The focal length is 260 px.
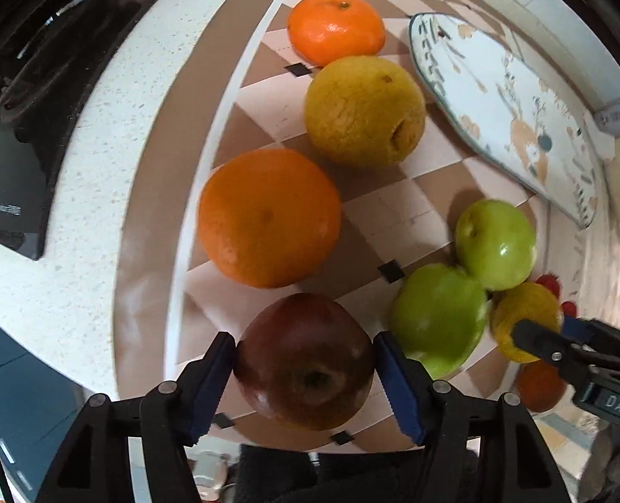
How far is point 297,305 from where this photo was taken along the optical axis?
104 mm

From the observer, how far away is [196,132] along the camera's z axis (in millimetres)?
132

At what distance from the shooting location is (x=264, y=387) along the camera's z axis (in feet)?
0.286

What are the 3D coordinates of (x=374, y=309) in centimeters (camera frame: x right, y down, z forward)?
(3.8, 3.3, 14.4)

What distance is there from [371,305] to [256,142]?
11.4 cm

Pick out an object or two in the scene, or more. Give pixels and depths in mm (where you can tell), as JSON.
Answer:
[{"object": "black stove", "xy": [13, 107]}, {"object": "dark red apple", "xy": [305, 369], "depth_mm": 87}, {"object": "mandarin", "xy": [337, 25]}, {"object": "yellow-green citrus", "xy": [364, 111], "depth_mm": 87}]

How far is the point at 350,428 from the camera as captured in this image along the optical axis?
143 mm

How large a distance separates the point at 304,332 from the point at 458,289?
7.5 cm

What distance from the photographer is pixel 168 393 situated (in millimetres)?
62

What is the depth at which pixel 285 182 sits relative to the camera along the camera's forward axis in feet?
0.313

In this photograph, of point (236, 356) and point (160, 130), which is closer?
point (236, 356)

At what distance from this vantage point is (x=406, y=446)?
0.485ft

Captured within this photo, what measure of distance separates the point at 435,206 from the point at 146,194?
17.7 cm

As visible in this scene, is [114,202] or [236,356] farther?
[114,202]

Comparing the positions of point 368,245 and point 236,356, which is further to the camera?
point 368,245

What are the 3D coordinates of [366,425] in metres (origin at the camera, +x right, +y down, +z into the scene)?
(0.039, 0.116, 0.144)

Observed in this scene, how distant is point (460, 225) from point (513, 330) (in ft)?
0.259

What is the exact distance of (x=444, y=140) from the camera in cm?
15.0
